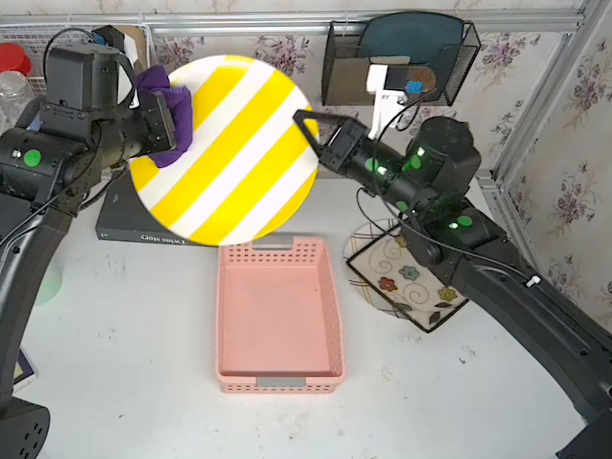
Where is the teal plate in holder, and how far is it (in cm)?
(424, 40), 93.9 cm
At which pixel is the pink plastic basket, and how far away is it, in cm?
(269, 287), 103.8 cm
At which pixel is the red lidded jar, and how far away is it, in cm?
(1, 57), 92.8 cm
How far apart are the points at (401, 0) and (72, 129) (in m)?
0.75
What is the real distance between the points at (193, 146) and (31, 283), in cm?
31.3
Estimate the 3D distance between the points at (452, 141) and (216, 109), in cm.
30.3
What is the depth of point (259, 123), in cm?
68.7
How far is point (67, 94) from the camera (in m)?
0.47
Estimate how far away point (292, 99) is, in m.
0.68
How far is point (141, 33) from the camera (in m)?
0.94
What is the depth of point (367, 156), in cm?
62.0
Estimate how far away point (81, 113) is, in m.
0.48
